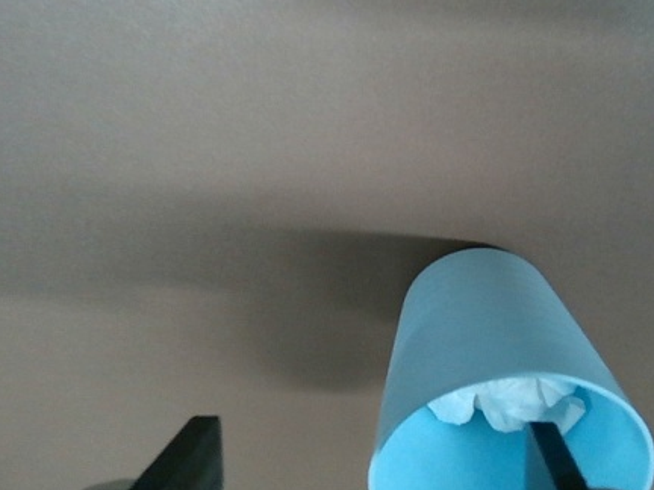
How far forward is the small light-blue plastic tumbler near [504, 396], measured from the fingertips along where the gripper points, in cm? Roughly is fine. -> 3 cm
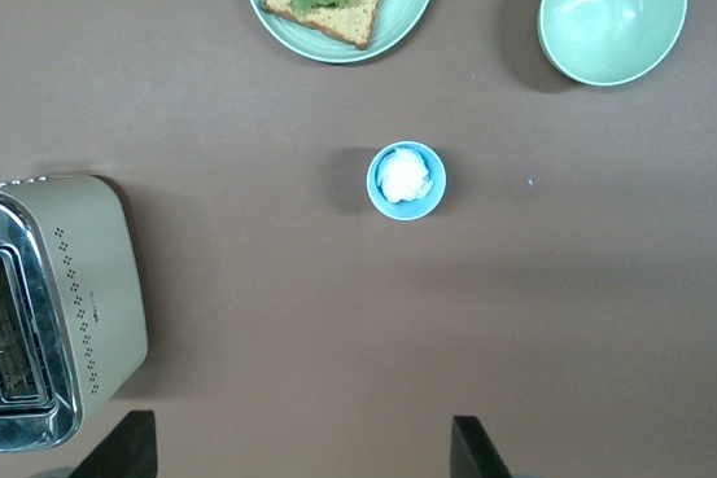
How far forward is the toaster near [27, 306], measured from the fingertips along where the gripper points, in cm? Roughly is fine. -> 28 cm
